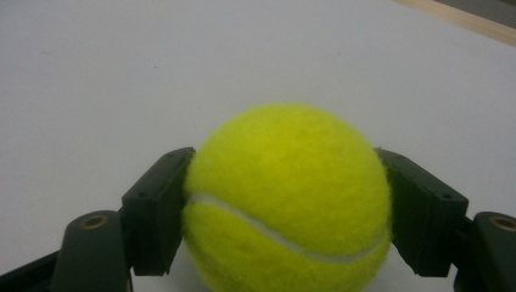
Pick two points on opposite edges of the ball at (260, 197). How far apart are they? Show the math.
Actual span ≈ 6.0 cm
Opposite edges: (186, 197), (390, 197)
Span in pixels = 390 − 186 = 204 px
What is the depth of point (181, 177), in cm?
8.1
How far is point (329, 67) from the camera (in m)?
0.202
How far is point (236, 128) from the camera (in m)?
0.077
